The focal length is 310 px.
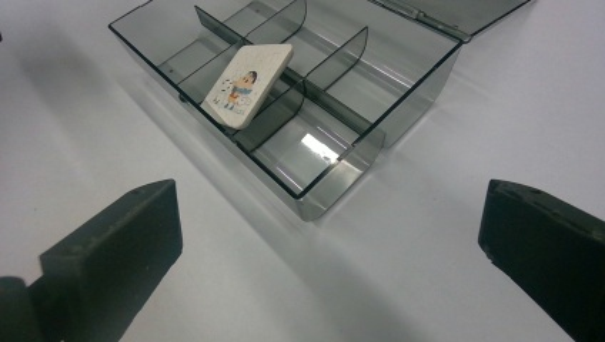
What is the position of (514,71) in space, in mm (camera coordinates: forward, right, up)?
(202, 140, 65)

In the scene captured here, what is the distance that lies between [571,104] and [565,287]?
17.5cm

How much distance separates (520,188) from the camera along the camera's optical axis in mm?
79

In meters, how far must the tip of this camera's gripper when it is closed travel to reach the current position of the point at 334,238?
0.061

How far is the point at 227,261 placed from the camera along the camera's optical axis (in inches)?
6.54

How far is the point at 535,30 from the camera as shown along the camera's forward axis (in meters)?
0.216

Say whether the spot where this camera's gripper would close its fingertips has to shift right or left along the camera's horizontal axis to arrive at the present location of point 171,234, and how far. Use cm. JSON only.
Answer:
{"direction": "left", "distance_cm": 4.3}

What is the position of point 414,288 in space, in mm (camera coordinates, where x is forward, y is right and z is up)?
(149, 54, -57)

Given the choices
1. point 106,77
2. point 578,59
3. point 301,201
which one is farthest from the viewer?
point 106,77

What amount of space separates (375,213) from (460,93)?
100mm

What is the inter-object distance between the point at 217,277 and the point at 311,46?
17.4 centimetres

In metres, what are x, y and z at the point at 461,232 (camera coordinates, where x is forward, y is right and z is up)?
(0.159, 0.082, -0.032)

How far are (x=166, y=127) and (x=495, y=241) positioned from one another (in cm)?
20.3

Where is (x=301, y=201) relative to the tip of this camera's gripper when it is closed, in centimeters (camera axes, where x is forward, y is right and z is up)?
(1.9, -0.9, -0.7)

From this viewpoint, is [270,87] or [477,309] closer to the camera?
[477,309]

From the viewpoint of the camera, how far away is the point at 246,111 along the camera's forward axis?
0.545 feet

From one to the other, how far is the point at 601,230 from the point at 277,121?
157mm

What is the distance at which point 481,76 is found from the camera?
0.204 meters

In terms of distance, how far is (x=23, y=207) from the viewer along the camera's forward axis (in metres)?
0.197

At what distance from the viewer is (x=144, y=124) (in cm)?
21.8

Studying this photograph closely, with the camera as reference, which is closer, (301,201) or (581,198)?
(301,201)

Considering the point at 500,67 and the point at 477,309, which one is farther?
the point at 500,67

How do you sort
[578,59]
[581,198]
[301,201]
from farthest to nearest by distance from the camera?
[578,59] → [581,198] → [301,201]

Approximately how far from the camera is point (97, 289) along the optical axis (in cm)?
5.8

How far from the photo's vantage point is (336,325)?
0.146m

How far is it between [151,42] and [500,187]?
0.788 feet

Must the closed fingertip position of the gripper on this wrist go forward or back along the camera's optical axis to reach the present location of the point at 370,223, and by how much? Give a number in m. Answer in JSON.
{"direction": "forward", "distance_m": 0.054}
